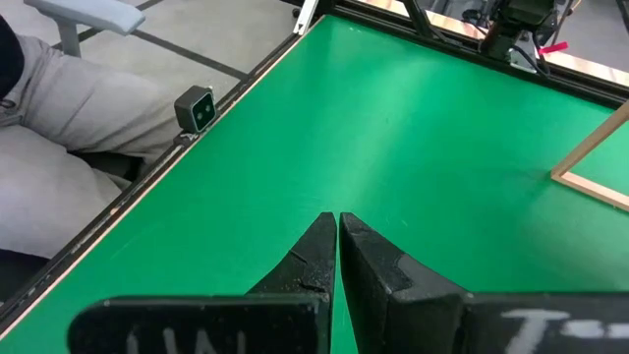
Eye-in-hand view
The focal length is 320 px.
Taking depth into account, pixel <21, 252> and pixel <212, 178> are 41.9 cm apart.
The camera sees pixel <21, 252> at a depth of 53.5 cm.
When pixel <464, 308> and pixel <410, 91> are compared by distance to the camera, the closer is pixel <464, 308>.
